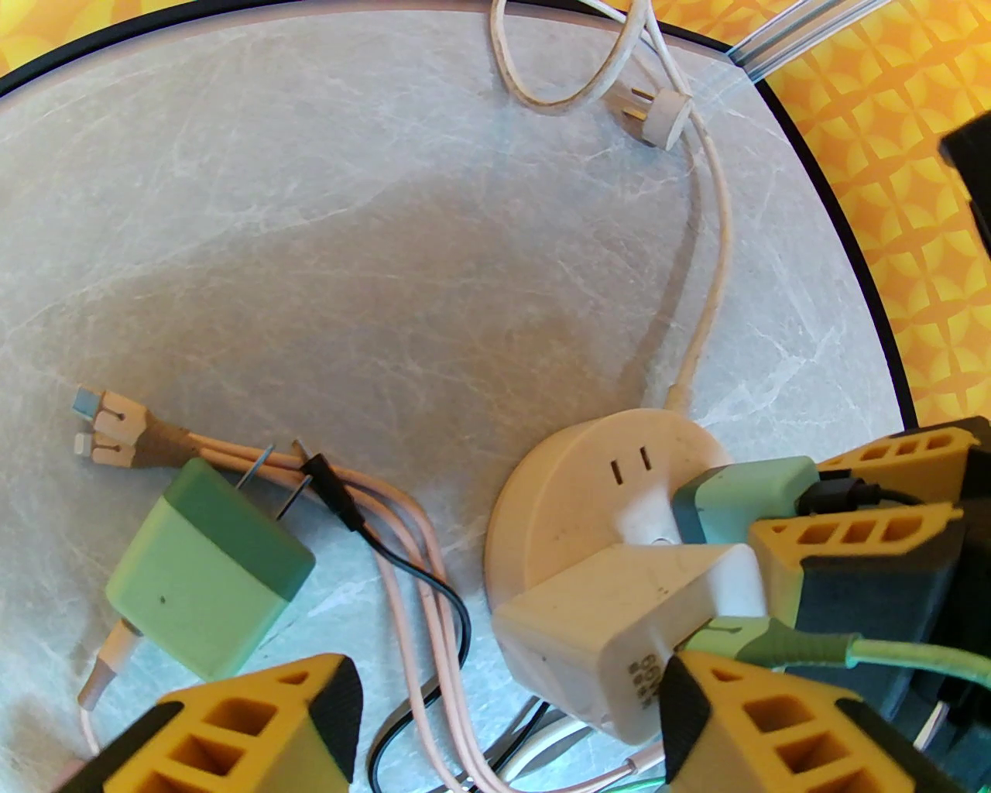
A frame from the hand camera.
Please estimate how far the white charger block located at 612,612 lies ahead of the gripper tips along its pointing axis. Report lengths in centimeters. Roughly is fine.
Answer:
1 cm
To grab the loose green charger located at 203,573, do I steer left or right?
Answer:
left
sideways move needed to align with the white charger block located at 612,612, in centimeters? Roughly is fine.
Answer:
3 cm to the right
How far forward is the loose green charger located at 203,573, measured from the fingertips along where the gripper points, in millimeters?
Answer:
17 mm
